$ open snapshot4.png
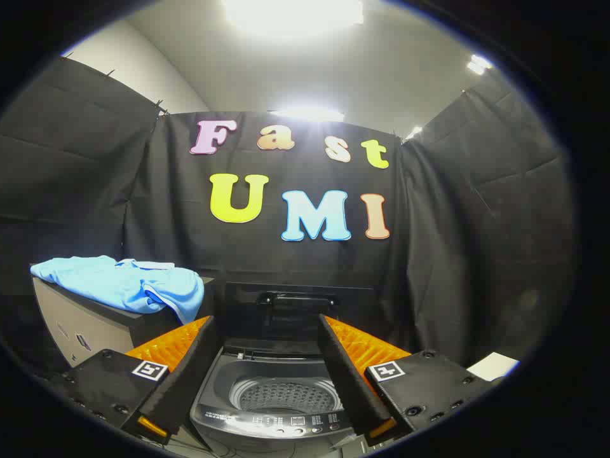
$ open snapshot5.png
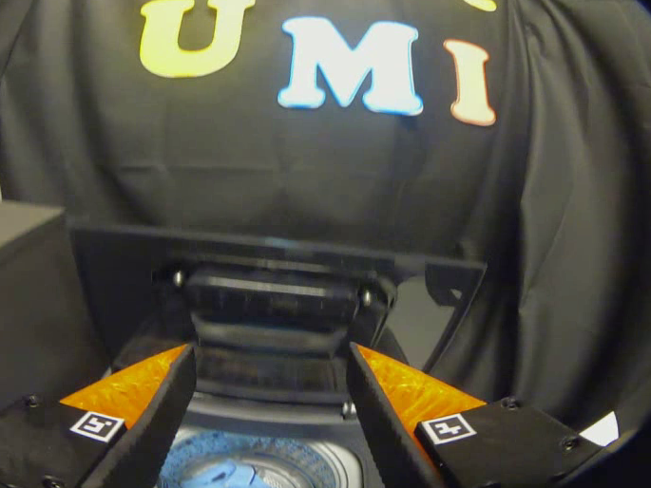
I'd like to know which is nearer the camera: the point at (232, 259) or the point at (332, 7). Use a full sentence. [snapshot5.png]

Between the point at (232, 259) and the point at (332, 7), the one closer to the camera is the point at (232, 259).

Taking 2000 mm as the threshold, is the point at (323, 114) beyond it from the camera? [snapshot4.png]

yes

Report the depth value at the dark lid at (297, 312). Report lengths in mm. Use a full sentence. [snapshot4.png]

Looking through the camera, the dark lid at (297, 312) is about 444 mm away.

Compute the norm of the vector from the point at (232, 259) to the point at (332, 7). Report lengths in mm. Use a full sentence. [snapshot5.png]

The point at (232, 259) and the point at (332, 7) are 786 mm apart.

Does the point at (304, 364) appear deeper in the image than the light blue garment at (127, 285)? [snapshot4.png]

yes

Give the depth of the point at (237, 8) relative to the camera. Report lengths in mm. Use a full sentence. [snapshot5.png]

The depth of the point at (237, 8) is 558 mm.

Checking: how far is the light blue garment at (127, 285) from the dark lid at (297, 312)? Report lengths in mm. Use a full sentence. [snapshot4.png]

The Euclidean distance from the light blue garment at (127, 285) to the dark lid at (297, 312) measures 361 mm.

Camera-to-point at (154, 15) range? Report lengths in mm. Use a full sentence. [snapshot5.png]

The point at (154, 15) is at a depth of 528 mm.

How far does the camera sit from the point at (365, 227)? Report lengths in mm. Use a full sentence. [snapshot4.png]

The range from the camera to the point at (365, 227) is 1083 mm.

